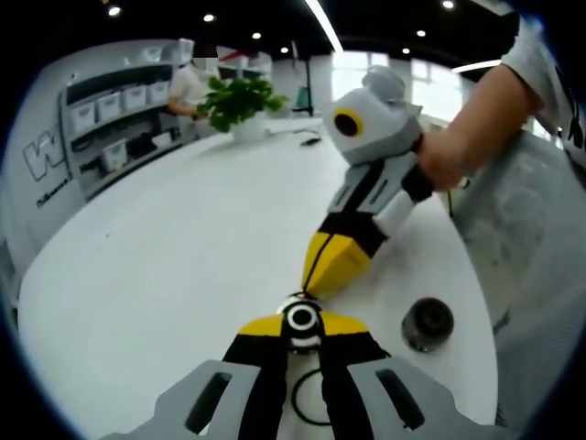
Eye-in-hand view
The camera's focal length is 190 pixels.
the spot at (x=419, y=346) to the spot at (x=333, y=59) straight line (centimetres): 525.3
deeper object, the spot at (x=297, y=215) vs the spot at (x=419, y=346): spot at (x=297, y=215)
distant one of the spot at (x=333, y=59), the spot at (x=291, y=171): spot at (x=333, y=59)
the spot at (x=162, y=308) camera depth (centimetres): 14.2
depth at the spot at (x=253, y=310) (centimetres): 14.8
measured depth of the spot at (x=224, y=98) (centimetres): 57.3
